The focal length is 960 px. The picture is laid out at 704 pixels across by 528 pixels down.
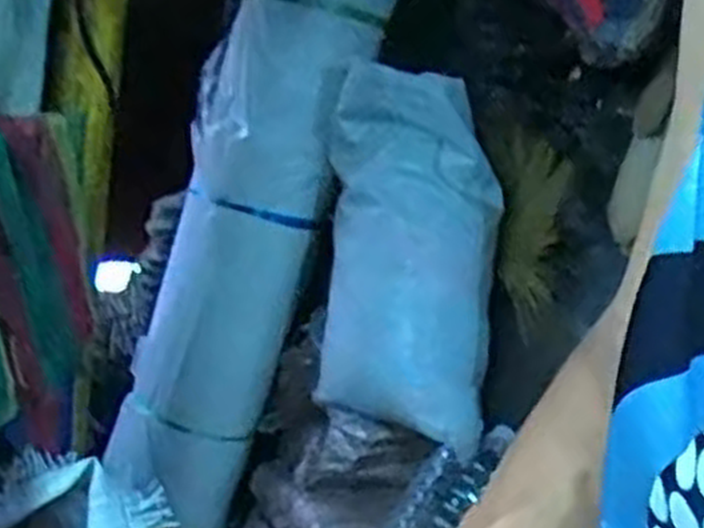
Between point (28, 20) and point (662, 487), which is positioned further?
point (28, 20)

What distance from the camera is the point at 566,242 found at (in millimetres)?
1831

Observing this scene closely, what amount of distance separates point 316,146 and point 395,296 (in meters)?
0.364

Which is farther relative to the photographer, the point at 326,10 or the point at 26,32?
the point at 326,10

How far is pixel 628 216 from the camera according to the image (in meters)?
1.539

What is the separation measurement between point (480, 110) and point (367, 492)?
0.795 meters

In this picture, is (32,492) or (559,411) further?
(32,492)

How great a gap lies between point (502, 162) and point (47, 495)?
4.059 feet

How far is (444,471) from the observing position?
5.361ft

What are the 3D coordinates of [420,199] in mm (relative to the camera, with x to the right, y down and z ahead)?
(129, -120, 1789)

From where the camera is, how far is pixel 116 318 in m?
2.535

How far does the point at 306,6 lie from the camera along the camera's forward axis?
188.6 cm

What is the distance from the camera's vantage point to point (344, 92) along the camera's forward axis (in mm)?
1856

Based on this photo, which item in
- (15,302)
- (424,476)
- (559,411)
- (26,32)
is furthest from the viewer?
(424,476)

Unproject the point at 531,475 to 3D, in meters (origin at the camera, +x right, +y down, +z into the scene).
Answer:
(0.071, 0.084, 0.380)

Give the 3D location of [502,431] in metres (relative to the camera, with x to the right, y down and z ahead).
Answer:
(0.272, 0.302, 1.729)

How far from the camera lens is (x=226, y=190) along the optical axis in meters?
1.907

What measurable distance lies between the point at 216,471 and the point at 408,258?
0.661 meters

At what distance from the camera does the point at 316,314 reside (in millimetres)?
2072

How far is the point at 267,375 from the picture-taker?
2.066 metres

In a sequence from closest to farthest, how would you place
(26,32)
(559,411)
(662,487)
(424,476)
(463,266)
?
(662,487) < (559,411) < (26,32) < (424,476) < (463,266)

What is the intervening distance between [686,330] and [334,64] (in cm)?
169.7

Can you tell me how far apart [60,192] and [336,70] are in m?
0.915
